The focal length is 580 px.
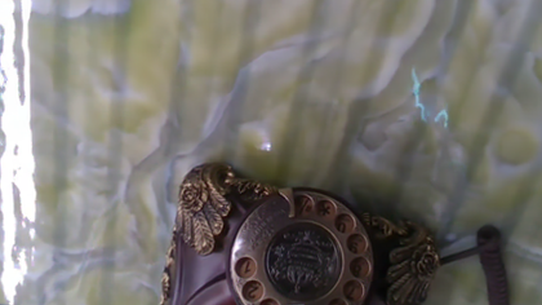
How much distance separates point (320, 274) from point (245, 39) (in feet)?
0.495

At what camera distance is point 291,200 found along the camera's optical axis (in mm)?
336

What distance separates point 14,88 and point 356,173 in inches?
9.49

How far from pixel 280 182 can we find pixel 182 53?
4.32 inches

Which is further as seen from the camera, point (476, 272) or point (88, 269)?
point (88, 269)

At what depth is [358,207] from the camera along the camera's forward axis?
407 mm

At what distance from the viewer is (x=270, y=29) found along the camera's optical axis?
0.360 metres

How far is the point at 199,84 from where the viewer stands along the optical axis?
0.386 m

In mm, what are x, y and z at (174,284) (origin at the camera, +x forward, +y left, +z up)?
(403, 66, -91)

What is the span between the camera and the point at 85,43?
38.8cm

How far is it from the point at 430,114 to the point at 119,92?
0.206m

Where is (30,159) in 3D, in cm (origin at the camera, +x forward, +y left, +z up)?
(43.9, 17.6, -0.6)

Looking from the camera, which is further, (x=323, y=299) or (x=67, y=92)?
(x=67, y=92)

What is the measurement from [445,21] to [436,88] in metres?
0.041

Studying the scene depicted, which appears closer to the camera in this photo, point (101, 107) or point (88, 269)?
point (101, 107)

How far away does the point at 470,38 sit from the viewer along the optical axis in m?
0.340

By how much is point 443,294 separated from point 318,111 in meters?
0.172

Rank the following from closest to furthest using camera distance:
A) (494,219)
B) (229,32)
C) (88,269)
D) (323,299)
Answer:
(323,299), (229,32), (494,219), (88,269)

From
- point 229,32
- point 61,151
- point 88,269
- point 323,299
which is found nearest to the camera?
point 323,299

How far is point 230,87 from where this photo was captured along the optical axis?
383 mm

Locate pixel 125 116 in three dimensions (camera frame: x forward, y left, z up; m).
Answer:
(0.407, 0.099, 0.024)

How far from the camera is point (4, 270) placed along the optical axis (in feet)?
1.628

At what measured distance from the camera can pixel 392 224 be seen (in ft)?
1.266
